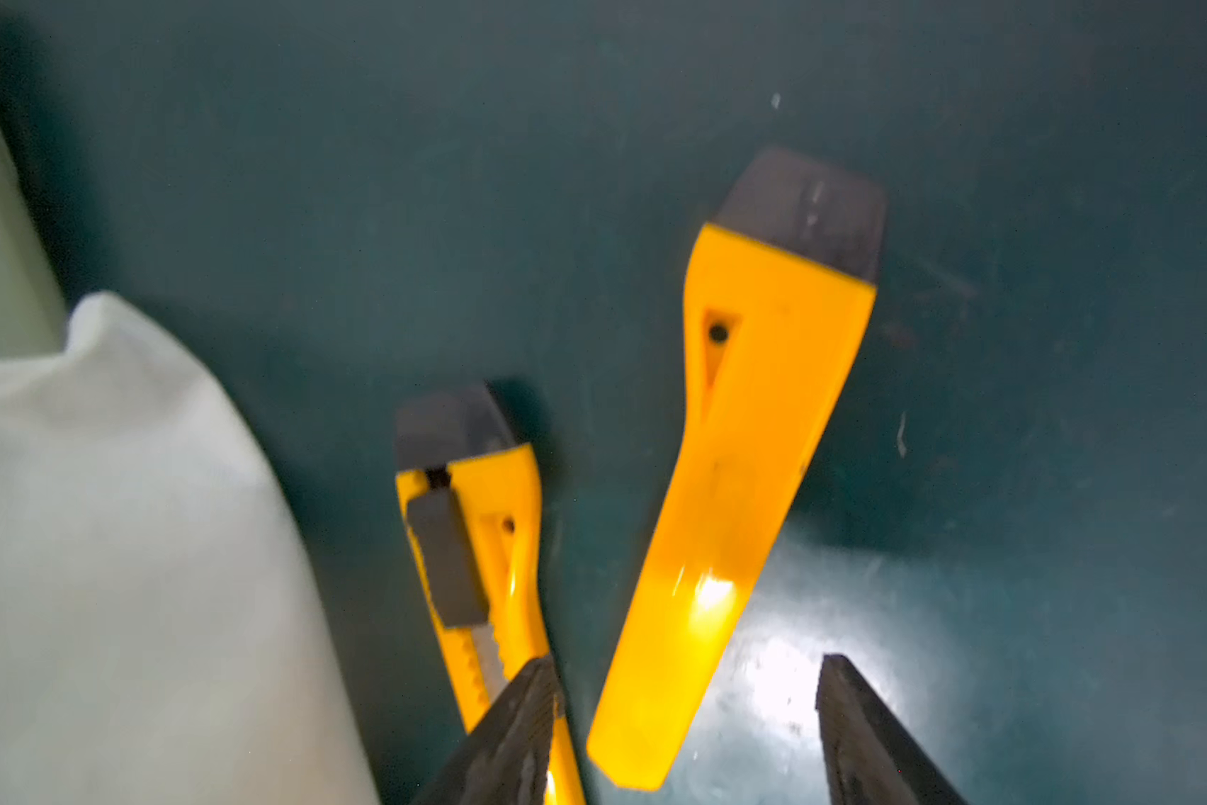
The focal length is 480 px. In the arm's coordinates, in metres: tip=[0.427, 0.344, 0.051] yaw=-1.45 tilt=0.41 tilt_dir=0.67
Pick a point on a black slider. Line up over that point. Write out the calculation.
Black slider: pixel (448, 560)
Spot straight below the gripper: (690, 645)
Error right in the picture ~ -0.064 m
Error up in the picture ~ 0.013 m
Picture right, in the arm's axes = (cos(yaw), sin(yaw)) = (cos(-1.45), sin(-1.45)) = (0.121, -0.993)
Picture up, in the arm's axes = (-sin(yaw), cos(yaw)) = (0.993, 0.121)
Move = error right * picture right + error up * picture up = -0.064 * (0.121, -0.993) + 0.013 * (0.993, 0.121) = (0.005, 0.065) m
Goal = tip + move = (0.427, 0.344) + (0.005, 0.065) = (0.432, 0.409) m
Distance to move = sqrt(0.005**2 + 0.065**2) = 0.065 m
Lined up already (within 0.02 m)? 0.065 >= 0.02, so no
